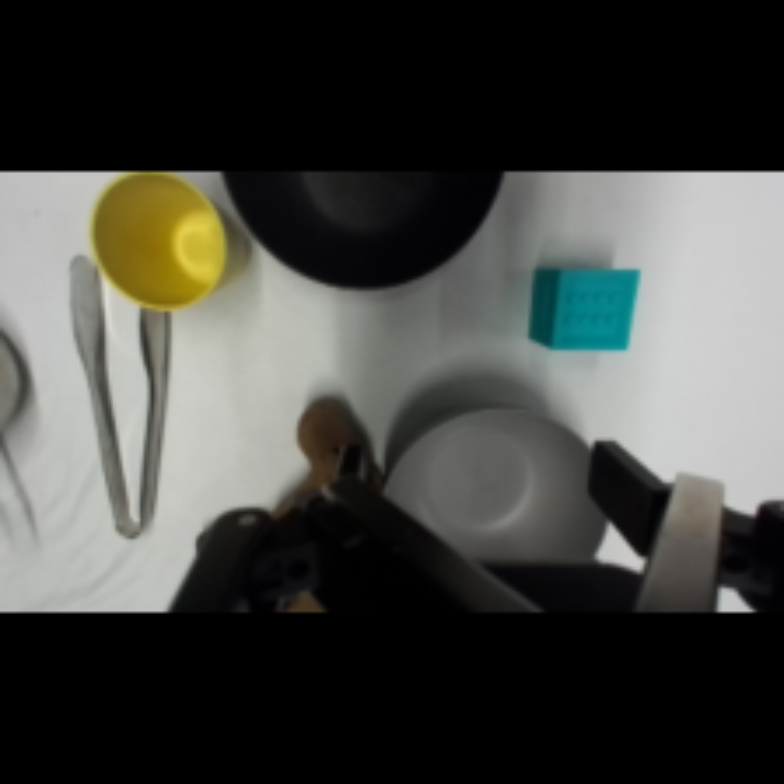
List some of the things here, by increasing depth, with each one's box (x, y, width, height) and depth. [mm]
teal block: [528, 270, 112, 80], 290 mm
yellow cup: [91, 172, 157, 140], 307 mm
black pan: [224, 172, 280, 118], 317 mm
metal tongs: [70, 256, 102, 283], 330 mm

